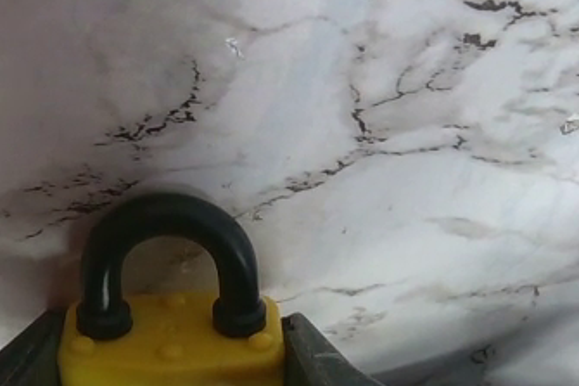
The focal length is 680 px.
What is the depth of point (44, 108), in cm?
10.4
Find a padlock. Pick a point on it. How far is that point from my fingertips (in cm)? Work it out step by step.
Where the fingertips would meet: at (176, 320), depth ~ 14.9 cm
Padlock: at (171, 378), depth ~ 12.5 cm
Ahead = object depth - fingertip depth = 12.5 - 14.9 = -2.4 cm
Right of the fingertips ~ 0.0 cm
Down from the fingertips ~ 0.8 cm
Straight-line distance = sqrt(ahead**2 + right**2 + down**2) = sqrt((-2.4)**2 + 0.0**2 + 0.8**2) = 2.5 cm
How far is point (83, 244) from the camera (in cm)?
13.1
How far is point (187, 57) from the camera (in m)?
0.102
